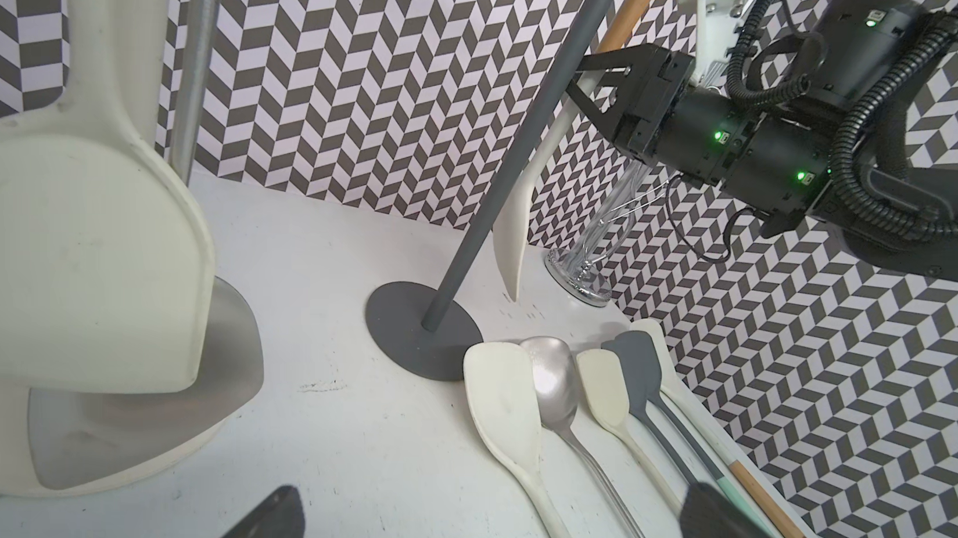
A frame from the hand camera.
The handle at pixel x=558, y=532 closer than 20 centimeters to the fingertips? (Y/N) N
The spatula at pixel x=496, y=363 closer than 50 centimeters to the fingertips? (Y/N) Y
